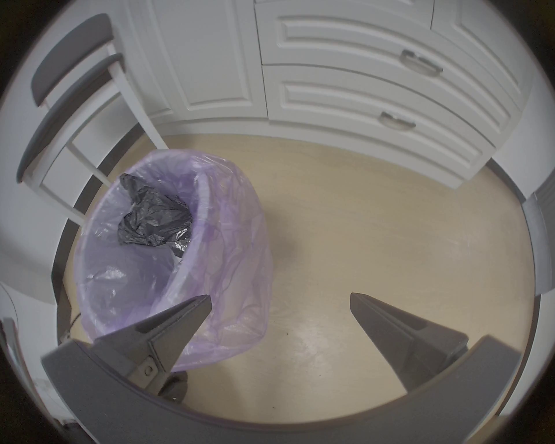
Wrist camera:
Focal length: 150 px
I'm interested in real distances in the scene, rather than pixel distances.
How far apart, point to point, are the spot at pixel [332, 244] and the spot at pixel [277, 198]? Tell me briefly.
Around 18.8 centimetres, point to point.

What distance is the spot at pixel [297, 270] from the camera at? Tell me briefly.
It's about 31.9 centimetres away.

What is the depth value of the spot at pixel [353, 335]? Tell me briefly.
The depth is 24.6 centimetres.

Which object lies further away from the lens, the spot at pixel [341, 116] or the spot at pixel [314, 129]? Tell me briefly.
The more distant is the spot at pixel [314, 129].

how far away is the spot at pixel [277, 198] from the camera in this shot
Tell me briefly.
Close to 40.7 centimetres.

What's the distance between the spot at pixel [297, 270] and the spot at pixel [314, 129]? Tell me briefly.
It's about 44.2 centimetres.

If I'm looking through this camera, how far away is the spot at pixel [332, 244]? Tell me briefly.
Depth: 33.8 centimetres.

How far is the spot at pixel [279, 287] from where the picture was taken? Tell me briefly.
Somewhere near 30.5 centimetres.

